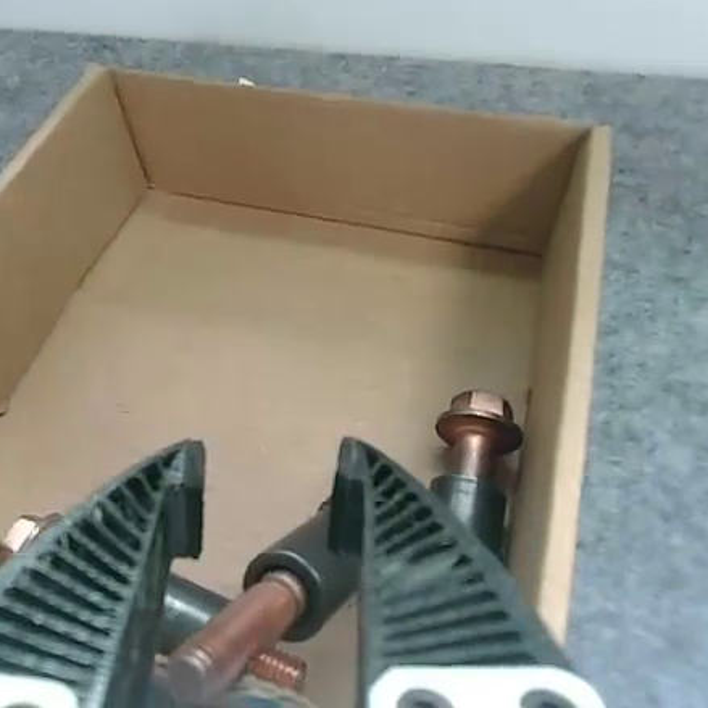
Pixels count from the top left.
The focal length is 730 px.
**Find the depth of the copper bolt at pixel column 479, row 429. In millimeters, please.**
174 mm.

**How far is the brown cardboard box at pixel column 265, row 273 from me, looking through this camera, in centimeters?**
23 cm.

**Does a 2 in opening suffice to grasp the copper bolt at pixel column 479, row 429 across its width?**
Yes.

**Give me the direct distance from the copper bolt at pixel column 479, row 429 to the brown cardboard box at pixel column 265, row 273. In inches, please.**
3 in.

